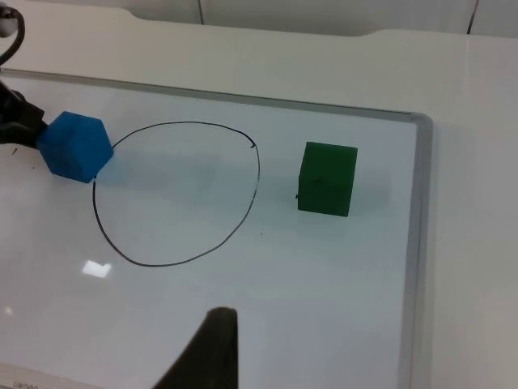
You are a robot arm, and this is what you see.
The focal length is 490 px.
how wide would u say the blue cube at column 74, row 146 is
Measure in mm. Something like 76 millimetres.
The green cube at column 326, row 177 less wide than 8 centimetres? Yes.
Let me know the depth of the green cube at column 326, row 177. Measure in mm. Close to 445 millimetres.
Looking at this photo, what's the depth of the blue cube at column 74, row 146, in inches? 19.3 inches or so.
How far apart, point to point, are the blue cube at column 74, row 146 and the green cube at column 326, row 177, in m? It's about 0.249 metres.
